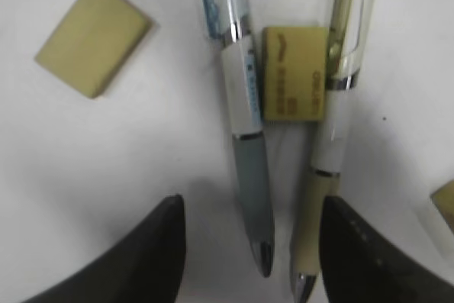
In tool terms, how much left/right and up/down until the tool tip points at the white pen at (333, 137)?
a: 3.1 centimeters to the left / 1.9 centimeters up
b: 3.1 centimeters to the right / 1.9 centimeters up

b: 3.1 centimeters to the right / 1.9 centimeters up

What's the straight-line gap from fingertip to the tan eraser?
a: 3.7 centimeters
b: 5.8 centimeters

b: 5.8 centimeters

How far is the white pen at (333, 137) beyond where the jaws currently end, along the gripper axis?
a: 3.3 centimeters
b: 2.2 centimeters
c: 1.5 centimeters
d: 4.9 centimeters

a: 3.3 centimeters

Estimate the vertical offset, in the gripper's frame, from the end-effector axis to the blue-grey pen at (244, 122).
a: 2.7 centimeters down
b: 2.7 centimeters up

b: 2.7 centimeters up

How far do I shift left or right to line up with the blue-grey pen at (244, 122)? Answer in centimetres.

0.3 centimeters to the left.

Give me the depth of the blue-grey pen at (244, 122).
a: 13.7 centimeters
b: 26.1 centimeters

a: 13.7 centimeters

